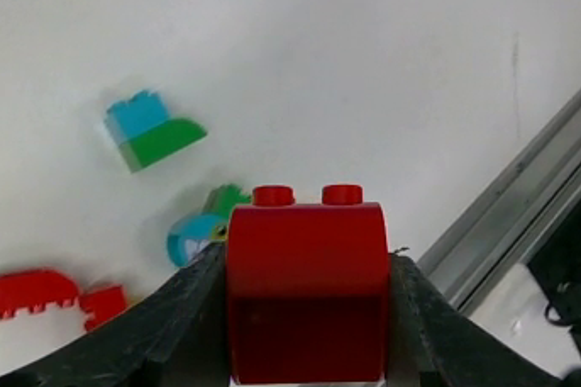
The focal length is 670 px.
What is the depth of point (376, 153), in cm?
52.0
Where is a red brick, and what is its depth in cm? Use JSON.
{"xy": [307, 296], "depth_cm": 13.1}
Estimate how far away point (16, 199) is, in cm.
39.6
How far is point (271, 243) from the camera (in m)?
0.133
